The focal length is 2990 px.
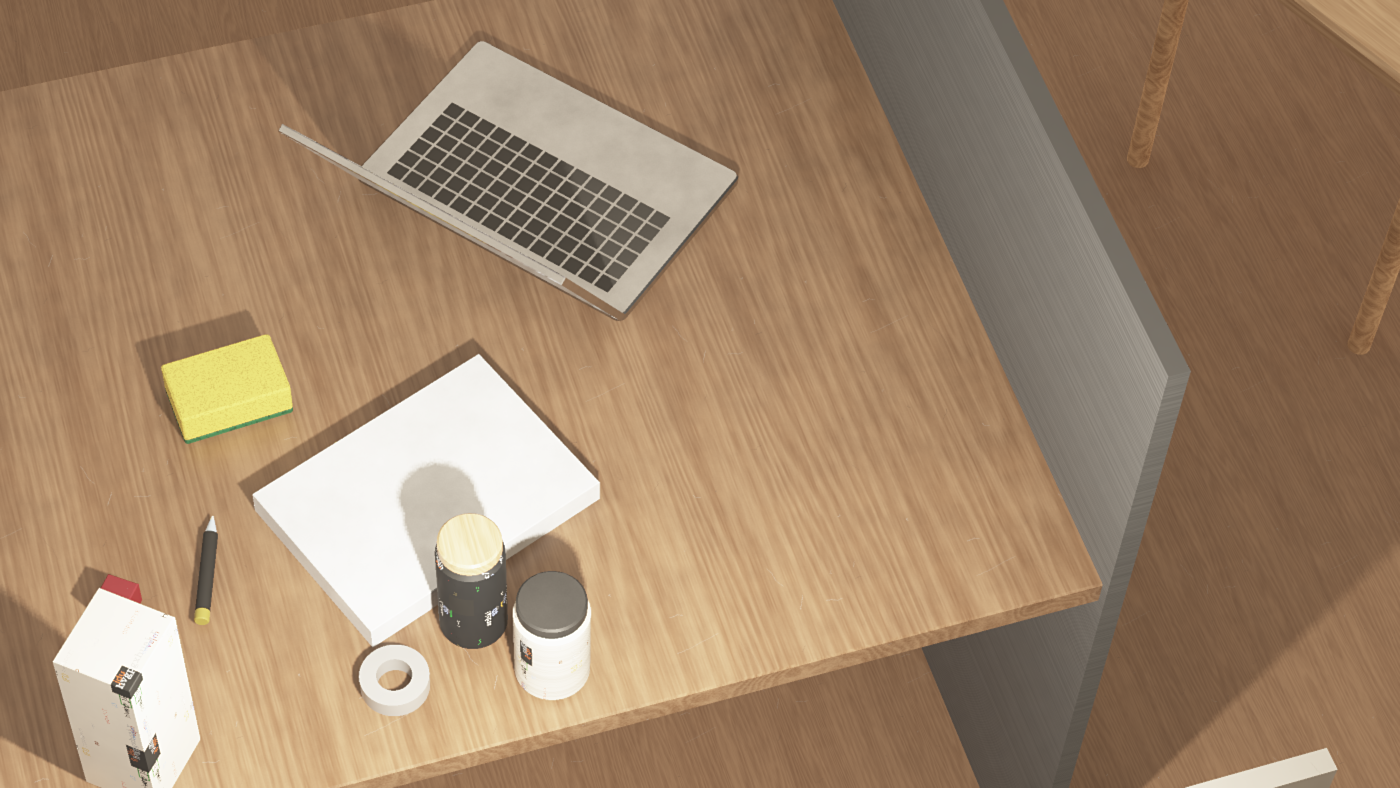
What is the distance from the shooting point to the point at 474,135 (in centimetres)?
298.7

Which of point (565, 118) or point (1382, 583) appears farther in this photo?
point (1382, 583)

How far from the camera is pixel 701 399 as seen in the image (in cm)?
282.7

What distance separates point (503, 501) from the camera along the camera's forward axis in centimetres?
271.8

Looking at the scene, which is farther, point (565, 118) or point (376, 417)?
point (565, 118)

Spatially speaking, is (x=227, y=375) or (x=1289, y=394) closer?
(x=227, y=375)

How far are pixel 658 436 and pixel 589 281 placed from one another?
185mm

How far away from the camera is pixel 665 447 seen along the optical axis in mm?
2794

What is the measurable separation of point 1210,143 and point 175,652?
6.030 ft

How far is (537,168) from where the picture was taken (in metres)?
2.965

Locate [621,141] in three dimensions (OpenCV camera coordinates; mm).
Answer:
(-79, -253, 2990)

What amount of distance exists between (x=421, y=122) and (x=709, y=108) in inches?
11.51

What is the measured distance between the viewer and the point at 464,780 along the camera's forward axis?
10.748 feet

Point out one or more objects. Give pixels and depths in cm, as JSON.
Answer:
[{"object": "laptop", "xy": [545, 179], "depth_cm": 295.7}, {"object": "box", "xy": [417, 484], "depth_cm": 272.6}]

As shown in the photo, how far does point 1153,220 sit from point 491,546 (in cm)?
146.2

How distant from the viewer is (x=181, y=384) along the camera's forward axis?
276.6 centimetres

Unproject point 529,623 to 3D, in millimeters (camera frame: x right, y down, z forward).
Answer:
(-145, 195, 2541)

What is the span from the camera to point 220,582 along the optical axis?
2.692 metres
